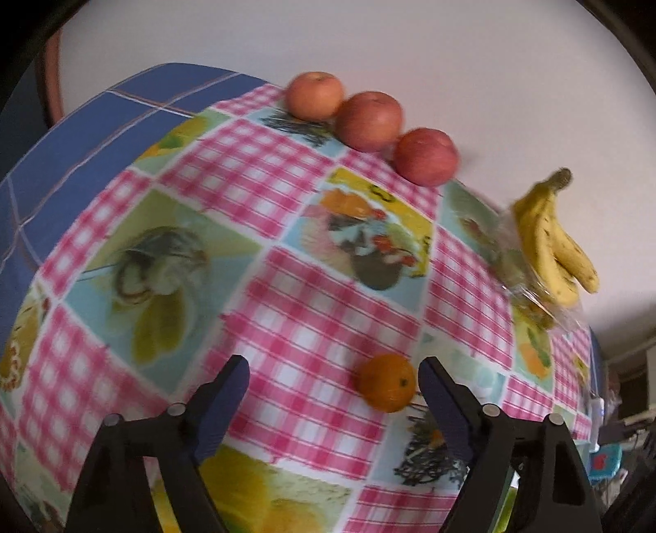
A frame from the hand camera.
Checking the spot at (315, 449) against the spot at (449, 94), the one with less depth is the spot at (315, 449).
Checking the spot at (525, 283) against the orange located at (386, 382), the farther from the camera turns out to be the spot at (525, 283).
From the viewpoint of this photo, the spot at (349, 274) is 17.9 centimetres away.
Along the camera's viewing axis, the spot at (265, 419) is 12.5 centimetres out.
From where the picture was taken, the spot at (197, 290) is about 14.0 centimetres away.
